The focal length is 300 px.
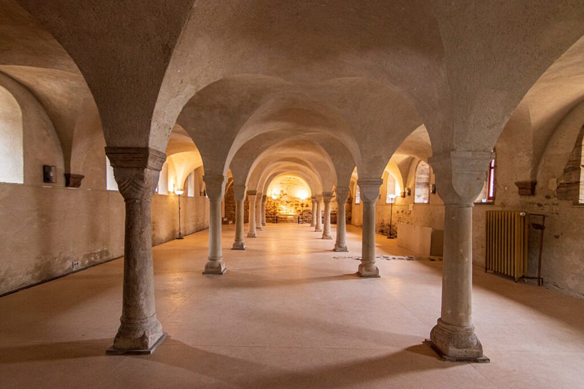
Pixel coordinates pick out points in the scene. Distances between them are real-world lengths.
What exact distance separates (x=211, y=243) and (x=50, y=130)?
4045 millimetres

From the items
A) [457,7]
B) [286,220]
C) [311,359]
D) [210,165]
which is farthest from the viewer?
[286,220]

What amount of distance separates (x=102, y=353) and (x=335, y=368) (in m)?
2.43

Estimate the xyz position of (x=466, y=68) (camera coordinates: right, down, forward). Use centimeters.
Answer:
(171, -123, 295)

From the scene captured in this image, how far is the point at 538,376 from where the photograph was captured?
288 cm

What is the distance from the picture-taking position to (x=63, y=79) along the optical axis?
508 cm

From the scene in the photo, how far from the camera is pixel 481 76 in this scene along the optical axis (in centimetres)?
296

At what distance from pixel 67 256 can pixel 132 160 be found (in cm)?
505

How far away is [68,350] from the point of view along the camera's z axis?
3.25 meters

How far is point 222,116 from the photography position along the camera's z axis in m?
6.17

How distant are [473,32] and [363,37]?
111cm

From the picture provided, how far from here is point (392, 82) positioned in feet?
12.7

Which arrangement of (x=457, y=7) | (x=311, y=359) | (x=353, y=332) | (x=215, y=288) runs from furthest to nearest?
(x=215, y=288)
(x=353, y=332)
(x=311, y=359)
(x=457, y=7)

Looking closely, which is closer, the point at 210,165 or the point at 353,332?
the point at 353,332

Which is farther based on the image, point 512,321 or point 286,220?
point 286,220

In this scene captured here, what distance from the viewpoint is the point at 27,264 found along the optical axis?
18.4 ft

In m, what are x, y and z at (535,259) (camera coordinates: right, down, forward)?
(5.16, 1.38, 6.36)

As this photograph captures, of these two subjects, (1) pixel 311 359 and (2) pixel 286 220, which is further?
(2) pixel 286 220

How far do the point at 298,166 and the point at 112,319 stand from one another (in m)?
15.1

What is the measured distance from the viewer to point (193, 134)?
648cm

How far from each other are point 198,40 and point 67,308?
433 centimetres

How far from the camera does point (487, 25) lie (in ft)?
8.68

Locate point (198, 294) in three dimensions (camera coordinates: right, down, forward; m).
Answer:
(-1.62, 1.73, 5.23)
